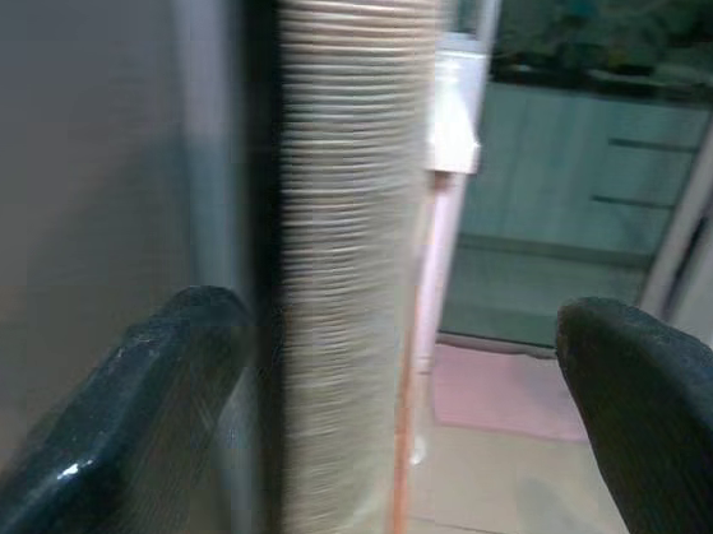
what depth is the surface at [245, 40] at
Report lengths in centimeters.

~8.8 centimeters

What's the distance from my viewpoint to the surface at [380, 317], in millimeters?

~125 millimeters

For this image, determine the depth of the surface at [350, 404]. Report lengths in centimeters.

~13.1 centimeters

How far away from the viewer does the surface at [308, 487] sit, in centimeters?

~13.9 centimeters

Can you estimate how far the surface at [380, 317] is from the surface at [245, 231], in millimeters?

~40 millimeters

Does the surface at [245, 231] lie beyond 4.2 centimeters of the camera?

yes

